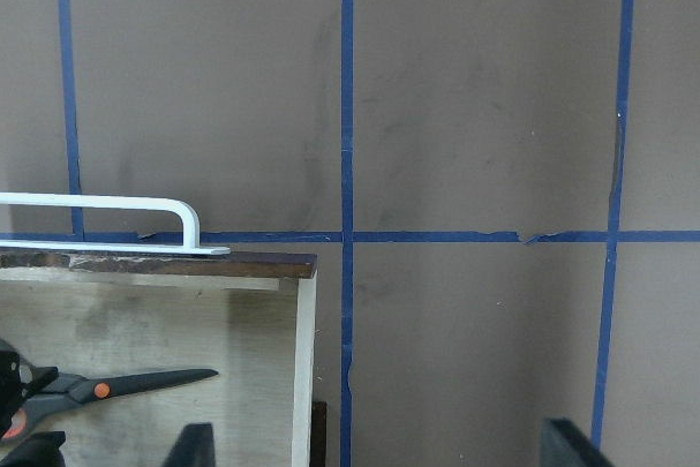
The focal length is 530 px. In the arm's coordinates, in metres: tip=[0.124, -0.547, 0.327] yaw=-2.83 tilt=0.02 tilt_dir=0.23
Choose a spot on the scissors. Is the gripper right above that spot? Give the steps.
Scissors: at (70, 391)
Going straight down, the gripper lands at: (355, 266)
Gap right in the image ≈ -0.192 m
Gap up in the image ≈ -0.059 m
Image right, in the arm's axes = (cos(yaw), sin(yaw)) = (cos(-2.83), sin(-2.83)) = (-0.952, -0.307)
Image up, in the arm's axes = (-sin(yaw), cos(yaw)) = (0.307, -0.952)
Move = gap right × image right + gap up × image up = -0.192 × (-0.952, -0.307) + (-0.059) × (0.307, -0.952) = (0.165, 0.115) m
Goal = tip + move = (0.124, -0.547) + (0.165, 0.115) = (0.289, -0.432) m
Distance to move = √(0.165² + 0.115²) = 0.201 m
Lined up (within 0.02 m)? 0.201 ≥ 0.02, so no
